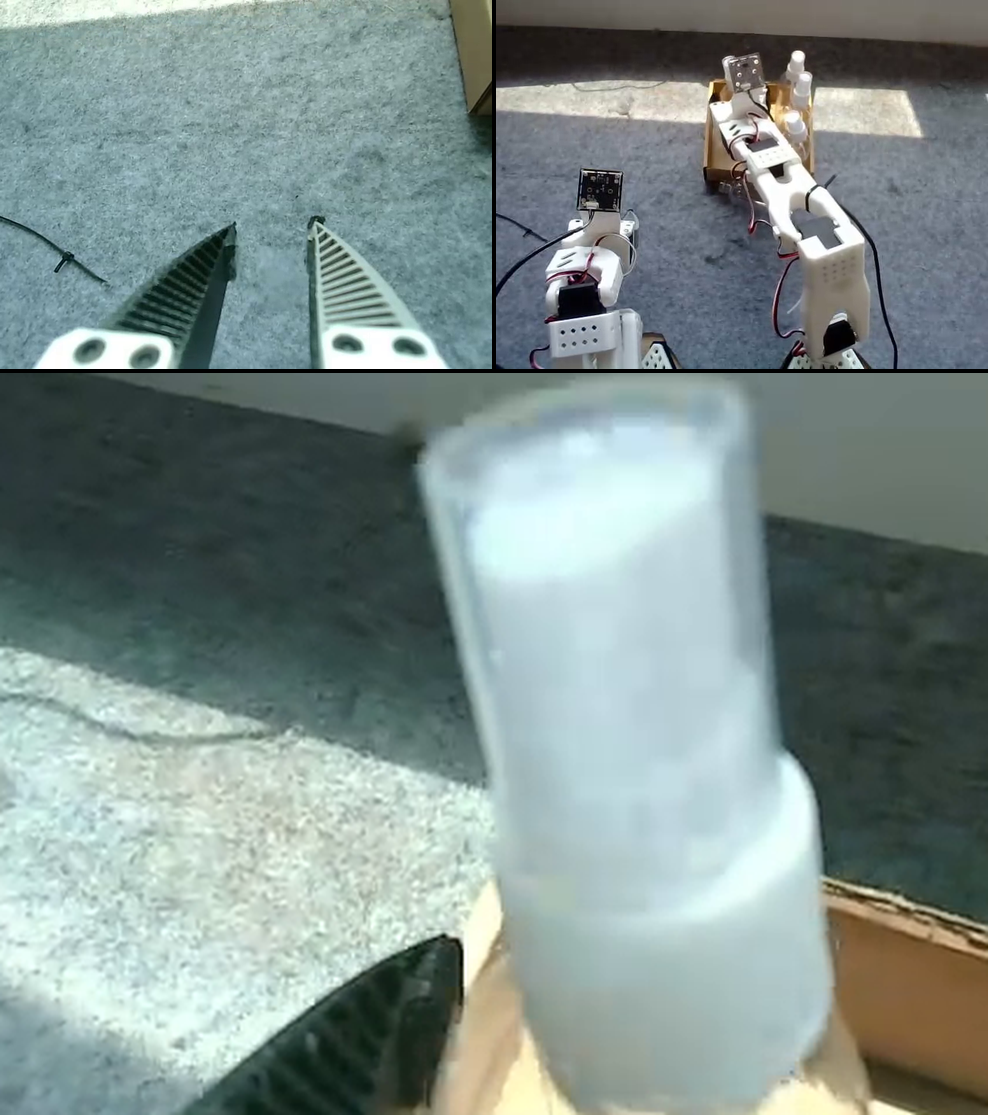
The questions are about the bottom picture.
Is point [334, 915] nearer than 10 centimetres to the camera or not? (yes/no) no
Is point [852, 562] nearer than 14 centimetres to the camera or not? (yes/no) no
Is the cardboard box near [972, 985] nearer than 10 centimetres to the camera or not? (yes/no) no
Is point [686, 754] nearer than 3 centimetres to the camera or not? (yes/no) no
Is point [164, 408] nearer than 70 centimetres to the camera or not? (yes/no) yes
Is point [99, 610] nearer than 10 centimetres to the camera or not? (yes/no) no
